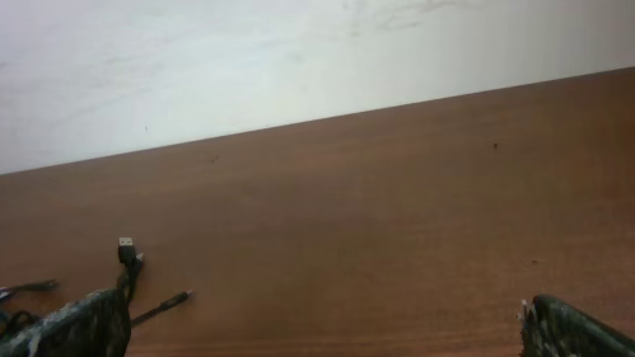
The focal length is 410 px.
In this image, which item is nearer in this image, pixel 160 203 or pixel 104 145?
pixel 160 203

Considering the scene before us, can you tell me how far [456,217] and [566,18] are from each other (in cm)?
36.1

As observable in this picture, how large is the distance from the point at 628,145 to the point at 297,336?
0.38 metres

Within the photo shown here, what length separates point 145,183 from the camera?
57.1 cm

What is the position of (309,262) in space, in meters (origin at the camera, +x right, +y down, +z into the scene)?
(-0.006, 0.073, 0.367)

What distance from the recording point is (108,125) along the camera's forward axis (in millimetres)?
661

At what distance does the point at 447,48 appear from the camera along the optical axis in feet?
1.85

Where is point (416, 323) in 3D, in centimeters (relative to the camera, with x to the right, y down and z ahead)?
(6.9, 10.1, 28.9)

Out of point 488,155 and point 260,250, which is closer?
point 260,250

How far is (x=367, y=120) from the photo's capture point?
59.2 cm

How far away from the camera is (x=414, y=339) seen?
0.913 feet

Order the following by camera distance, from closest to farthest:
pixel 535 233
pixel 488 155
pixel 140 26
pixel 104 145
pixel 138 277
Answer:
pixel 535 233, pixel 138 277, pixel 488 155, pixel 140 26, pixel 104 145

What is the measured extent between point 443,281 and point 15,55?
0.67 metres

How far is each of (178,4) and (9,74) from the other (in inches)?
11.63

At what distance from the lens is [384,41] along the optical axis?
22.17 inches

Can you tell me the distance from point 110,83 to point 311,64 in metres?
0.30

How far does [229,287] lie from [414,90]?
1.283 feet

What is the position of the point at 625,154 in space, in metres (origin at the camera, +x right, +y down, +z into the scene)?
(0.306, -0.024, 0.396)

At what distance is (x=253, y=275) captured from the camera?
14.52 inches

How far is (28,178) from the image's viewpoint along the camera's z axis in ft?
2.23

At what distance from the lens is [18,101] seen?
649 mm

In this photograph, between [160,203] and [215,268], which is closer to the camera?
[215,268]

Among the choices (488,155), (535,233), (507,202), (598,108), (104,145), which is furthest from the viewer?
(104,145)
